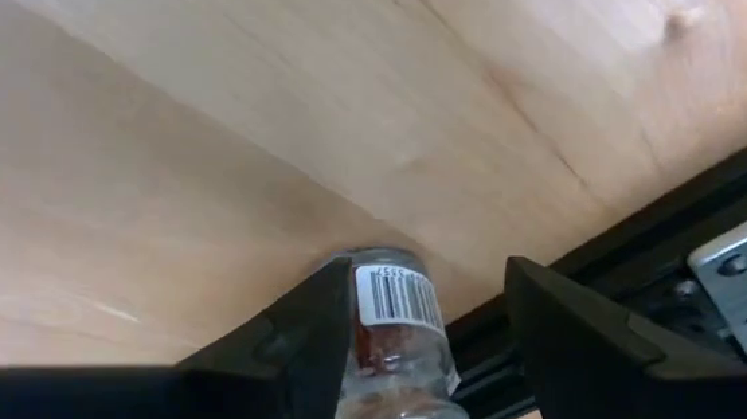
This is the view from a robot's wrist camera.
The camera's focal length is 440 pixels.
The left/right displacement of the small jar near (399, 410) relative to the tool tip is 1 centimetre left.
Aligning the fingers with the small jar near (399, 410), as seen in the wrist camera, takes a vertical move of 3 centimetres down.
